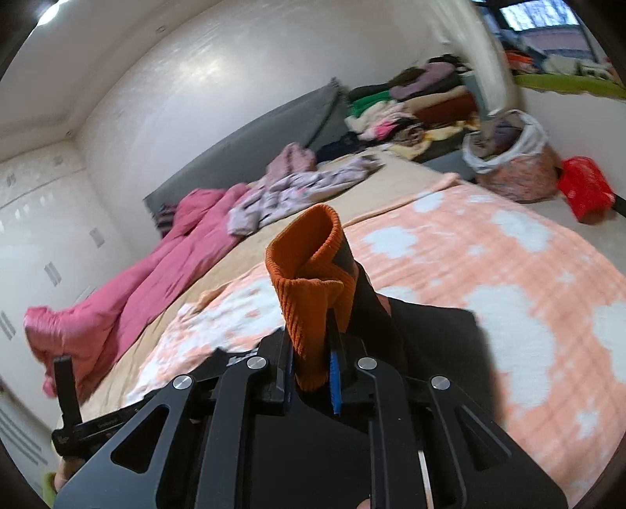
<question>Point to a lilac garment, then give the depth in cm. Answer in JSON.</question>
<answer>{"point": [290, 192], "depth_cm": 103.1}</answer>
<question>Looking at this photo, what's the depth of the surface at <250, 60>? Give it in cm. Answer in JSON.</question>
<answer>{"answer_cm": 162.0}</answer>
